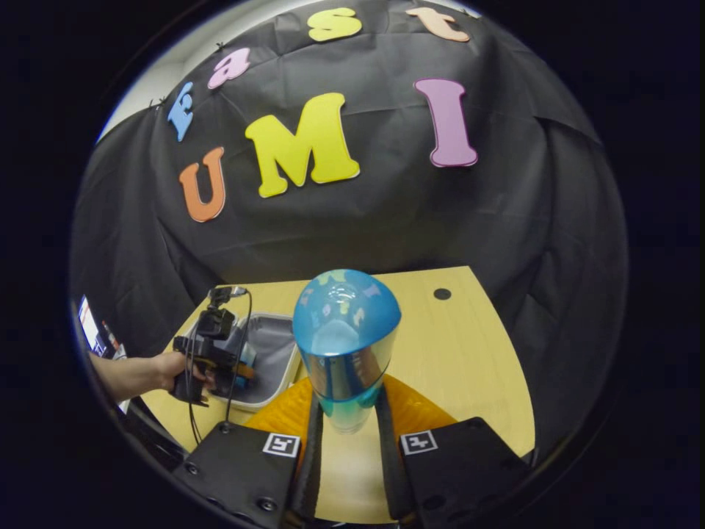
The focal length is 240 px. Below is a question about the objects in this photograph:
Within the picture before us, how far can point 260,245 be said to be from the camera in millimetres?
868

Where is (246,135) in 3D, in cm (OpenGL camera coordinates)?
(-35.0, 50.9, -65.2)

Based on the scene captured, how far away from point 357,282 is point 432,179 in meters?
0.683

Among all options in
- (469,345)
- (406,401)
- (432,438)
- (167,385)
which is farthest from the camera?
(469,345)

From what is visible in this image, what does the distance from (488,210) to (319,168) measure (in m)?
0.552

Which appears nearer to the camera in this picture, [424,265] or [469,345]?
[469,345]

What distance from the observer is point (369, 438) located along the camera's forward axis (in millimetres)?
335

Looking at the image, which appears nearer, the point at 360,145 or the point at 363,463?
the point at 363,463

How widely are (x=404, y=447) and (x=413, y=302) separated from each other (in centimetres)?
65.0

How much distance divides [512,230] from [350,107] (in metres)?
0.681

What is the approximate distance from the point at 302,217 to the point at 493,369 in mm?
739

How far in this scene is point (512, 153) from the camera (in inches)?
22.55

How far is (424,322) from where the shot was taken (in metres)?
0.606

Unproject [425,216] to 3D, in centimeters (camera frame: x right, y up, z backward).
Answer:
(23.0, 17.5, -72.3)

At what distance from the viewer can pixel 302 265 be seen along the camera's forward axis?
0.896 metres

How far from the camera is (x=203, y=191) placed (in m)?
0.796

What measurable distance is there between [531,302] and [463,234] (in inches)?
21.67

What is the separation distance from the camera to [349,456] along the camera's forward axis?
0.300m

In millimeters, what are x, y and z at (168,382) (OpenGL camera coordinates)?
(-333, -231, -283)

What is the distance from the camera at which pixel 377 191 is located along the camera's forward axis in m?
0.686

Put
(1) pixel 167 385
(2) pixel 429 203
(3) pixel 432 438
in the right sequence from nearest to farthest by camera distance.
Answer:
(3) pixel 432 438, (1) pixel 167 385, (2) pixel 429 203

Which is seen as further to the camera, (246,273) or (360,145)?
(246,273)

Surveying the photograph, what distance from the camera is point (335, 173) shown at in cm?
68.5
